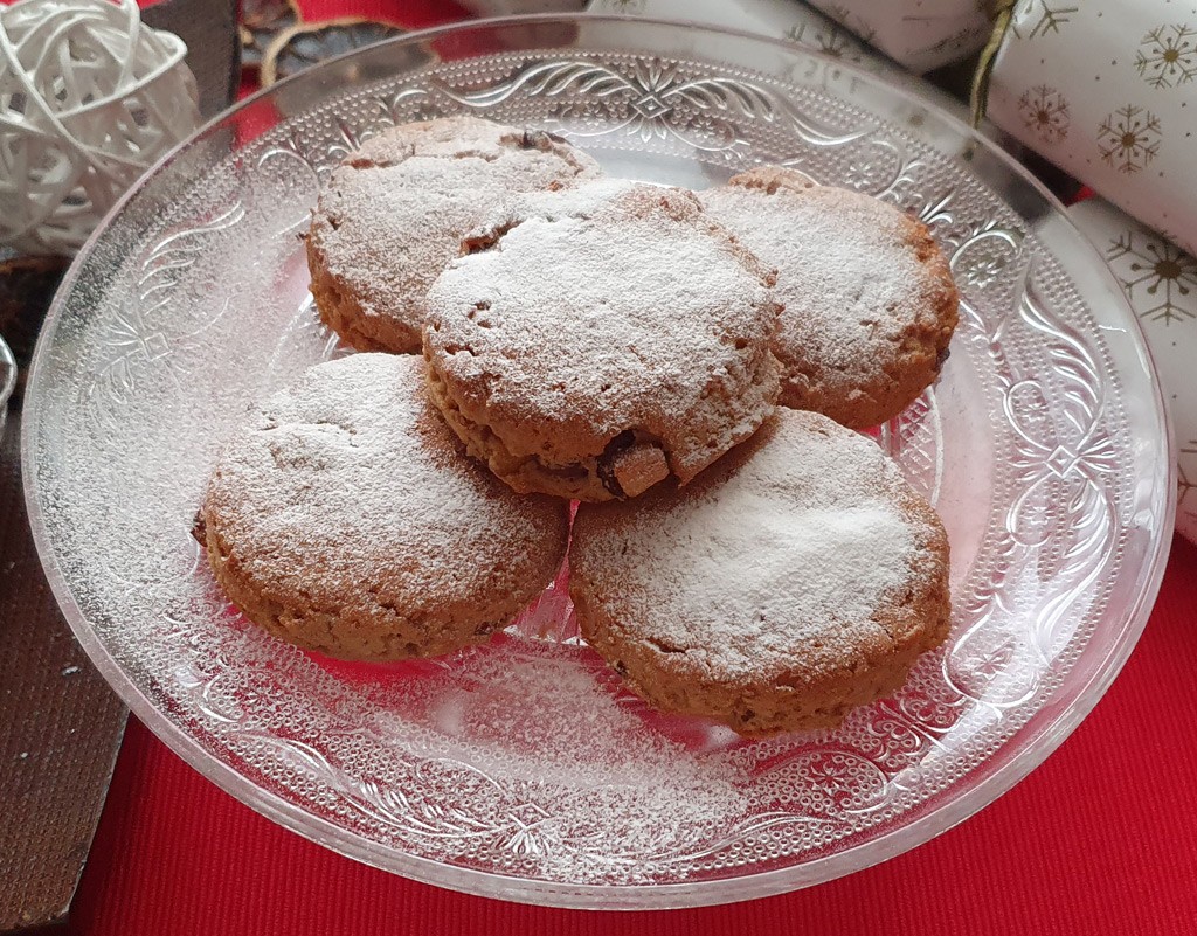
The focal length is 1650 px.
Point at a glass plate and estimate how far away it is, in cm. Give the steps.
Pixel: (544, 697)
Opposite edges: (23, 453), (1163, 521)
Span in pixels = √((1163 − 23)² + (521 − 453)²) = 1142 px
Actual span ≈ 20.5 cm
Depth = focal length × actual span ÷ span in pixels = 1650 × 20.5 ÷ 1142 = 29.6 cm
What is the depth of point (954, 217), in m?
0.335
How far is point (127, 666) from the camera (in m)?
0.271
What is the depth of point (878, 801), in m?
0.267
